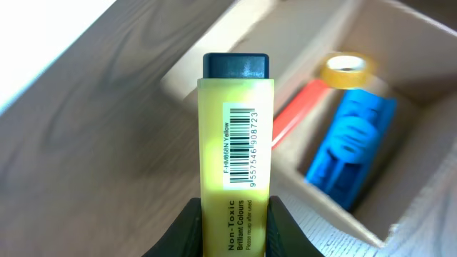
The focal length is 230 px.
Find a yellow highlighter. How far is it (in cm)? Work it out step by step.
Location: (235, 85)
Opposite edges: (200, 155), (270, 155)
Apparent size = 270 - 200 = 70 px
Actual size: about 2.4 cm
Distance from the camera = focal length * actual size / apparent size = 230 * 2.4 / 70 = 7.9 cm
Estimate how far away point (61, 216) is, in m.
0.297
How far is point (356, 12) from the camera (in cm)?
24.5
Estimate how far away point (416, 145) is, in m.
0.230
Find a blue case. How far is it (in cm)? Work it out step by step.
Location: (346, 153)
Opposite edges: (327, 134), (374, 156)
Apparent size = sqrt((374 - 327)^2 + (156 - 134)^2) = 52 px
Actual size: about 5.4 cm
Distance from the camera = focal length * actual size / apparent size = 230 * 5.4 / 52 = 23.9 cm
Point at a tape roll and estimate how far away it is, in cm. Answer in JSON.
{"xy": [348, 68], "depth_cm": 27.8}
